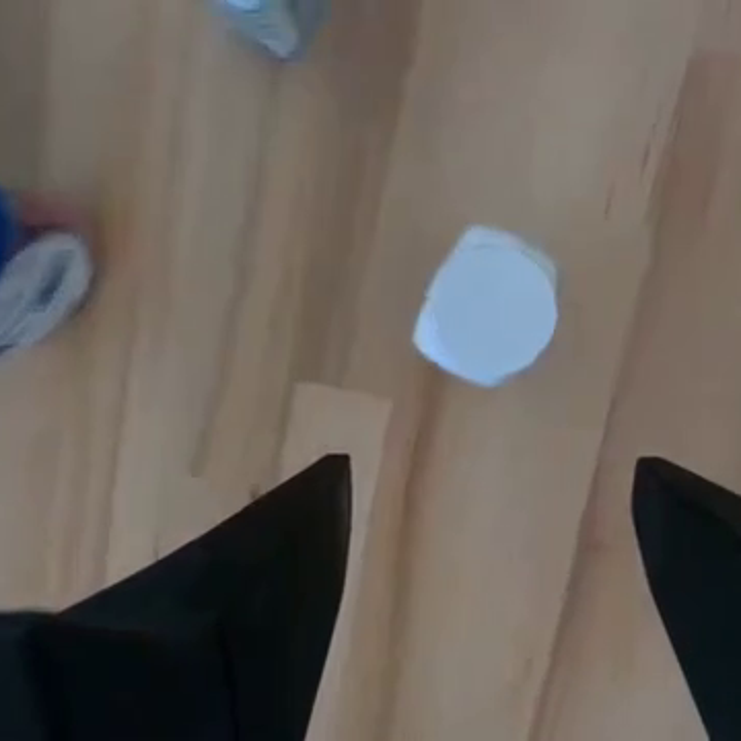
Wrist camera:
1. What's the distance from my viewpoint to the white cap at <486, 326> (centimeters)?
20.1 cm
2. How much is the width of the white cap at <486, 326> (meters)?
0.038 m
